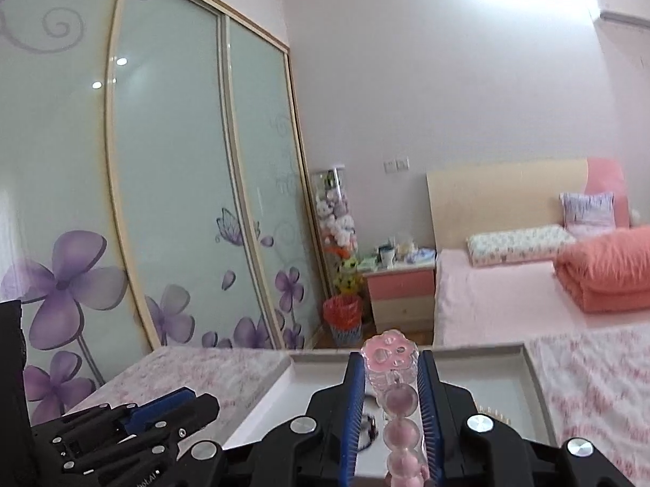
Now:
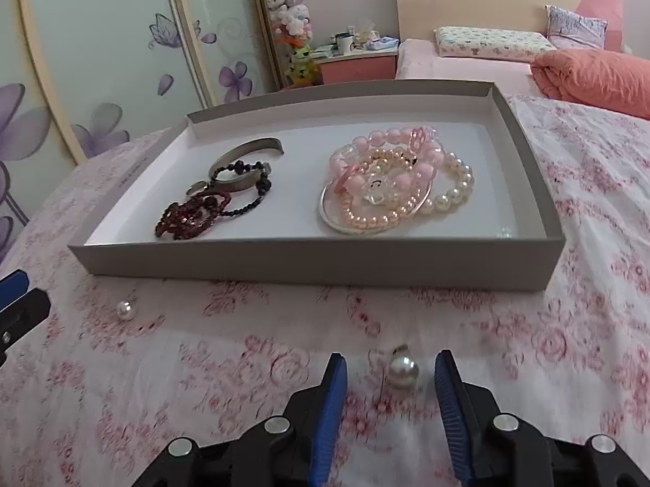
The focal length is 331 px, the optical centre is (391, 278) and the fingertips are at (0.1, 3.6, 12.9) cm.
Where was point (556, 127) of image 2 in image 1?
[569, 365]
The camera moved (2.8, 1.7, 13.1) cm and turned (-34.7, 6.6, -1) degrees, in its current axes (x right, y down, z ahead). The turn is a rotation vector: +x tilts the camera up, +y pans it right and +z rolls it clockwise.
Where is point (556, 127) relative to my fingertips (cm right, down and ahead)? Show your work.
In image 1: (569, 365)
Lens distortion: too large to triangulate
Depth ≈ 25.3 cm
Right of the camera ≈ 15.0 cm
Down from the camera ≈ -13.9 cm
From the fingertips = (right, down, depth) − fingertips = (15.0, -13.9, 25.3) − (0.1, 3.6, 12.9) = (14.9, -17.5, 12.4) cm
Between the fingers? no
